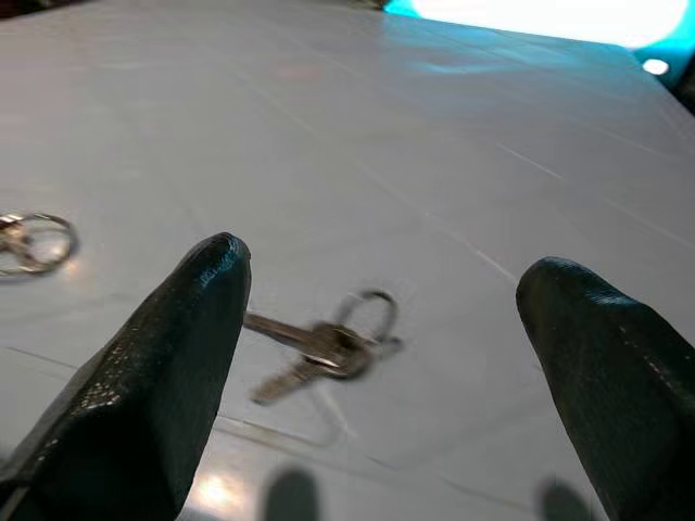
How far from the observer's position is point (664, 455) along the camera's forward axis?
0.06 m

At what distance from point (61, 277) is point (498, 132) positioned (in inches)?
11.43

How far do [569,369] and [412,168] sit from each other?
20.6cm

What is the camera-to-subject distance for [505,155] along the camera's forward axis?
0.30 m

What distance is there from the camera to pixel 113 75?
37.7cm

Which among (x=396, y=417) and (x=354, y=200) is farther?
(x=354, y=200)

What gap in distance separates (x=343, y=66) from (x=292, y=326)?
0.33 meters

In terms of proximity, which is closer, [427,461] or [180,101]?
[427,461]

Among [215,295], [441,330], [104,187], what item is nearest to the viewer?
[215,295]

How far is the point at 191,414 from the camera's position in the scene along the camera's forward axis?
0.07 m

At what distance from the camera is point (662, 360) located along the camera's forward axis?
0.06 meters

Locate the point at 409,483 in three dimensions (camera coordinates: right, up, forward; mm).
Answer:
(18, -66, 128)

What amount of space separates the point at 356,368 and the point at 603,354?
0.316ft

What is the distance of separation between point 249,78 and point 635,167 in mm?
310

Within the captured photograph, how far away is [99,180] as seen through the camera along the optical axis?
24.4 cm

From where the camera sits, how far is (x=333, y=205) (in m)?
0.24

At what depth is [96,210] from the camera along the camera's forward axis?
0.728 feet

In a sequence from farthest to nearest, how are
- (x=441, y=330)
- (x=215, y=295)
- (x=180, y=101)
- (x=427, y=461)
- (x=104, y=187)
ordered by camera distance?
(x=180, y=101) > (x=104, y=187) > (x=441, y=330) > (x=427, y=461) > (x=215, y=295)

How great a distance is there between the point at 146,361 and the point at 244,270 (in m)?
0.04

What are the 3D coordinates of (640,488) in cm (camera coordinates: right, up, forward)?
(4.3, -3.4, 6.6)

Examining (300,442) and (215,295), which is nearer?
(215,295)

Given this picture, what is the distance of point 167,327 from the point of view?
66mm

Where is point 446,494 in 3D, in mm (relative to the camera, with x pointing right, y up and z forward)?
(28, -68, 126)
